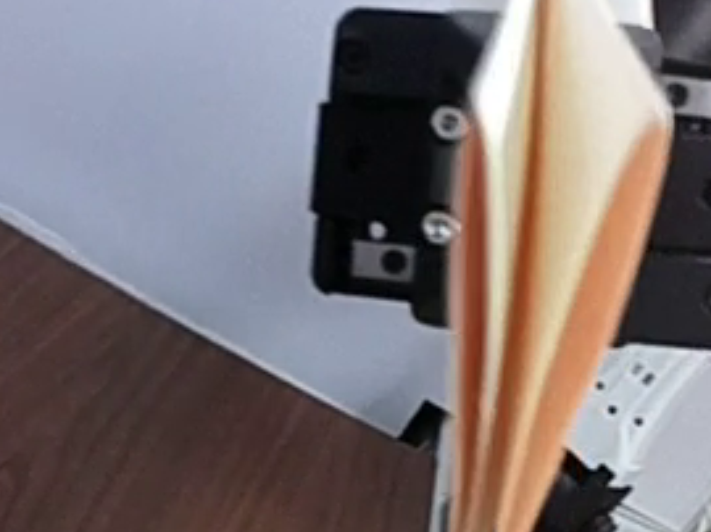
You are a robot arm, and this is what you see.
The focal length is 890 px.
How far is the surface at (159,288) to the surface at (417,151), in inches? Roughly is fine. around 25 in
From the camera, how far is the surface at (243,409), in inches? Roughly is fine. around 27 in
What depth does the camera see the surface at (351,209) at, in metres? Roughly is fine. around 0.20 m
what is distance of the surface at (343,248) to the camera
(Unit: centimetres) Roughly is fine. around 20 cm
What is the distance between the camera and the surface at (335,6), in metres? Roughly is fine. around 0.69 m
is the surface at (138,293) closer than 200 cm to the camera yes
